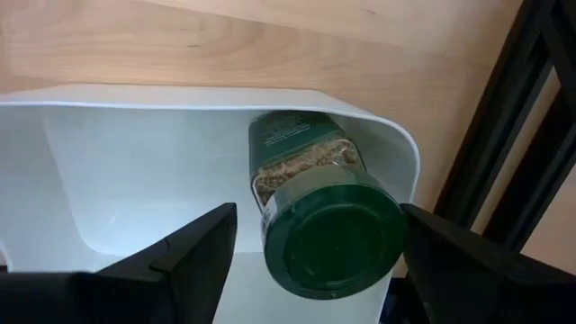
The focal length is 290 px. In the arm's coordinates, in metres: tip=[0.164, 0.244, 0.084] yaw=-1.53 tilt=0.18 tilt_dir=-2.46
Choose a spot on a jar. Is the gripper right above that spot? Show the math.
Jar: pixel (317, 216)
Where the gripper would land: (317, 213)
Offset right in the picture ≈ -0.004 m
Offset up in the picture ≈ 0.014 m
Picture right, in the arm's axes = (cos(yaw), sin(yaw)) = (cos(-1.53), sin(-1.53)) = (0.041, -0.999)
Picture up, in the arm's axes = (-sin(yaw), cos(yaw)) = (0.999, 0.041)
Move = offset right × picture right + offset up × picture up = -0.004 × (0.041, -0.999) + 0.014 × (0.999, 0.041) = (0.014, 0.005) m
Goal = tip + move = (0.164, 0.244) + (0.014, 0.005) = (0.178, 0.249) m
Distance to move = √(0.014² + 0.005²) = 0.015 m
Lined up (within 0.02 m)? 0.015 < 0.02, so yes
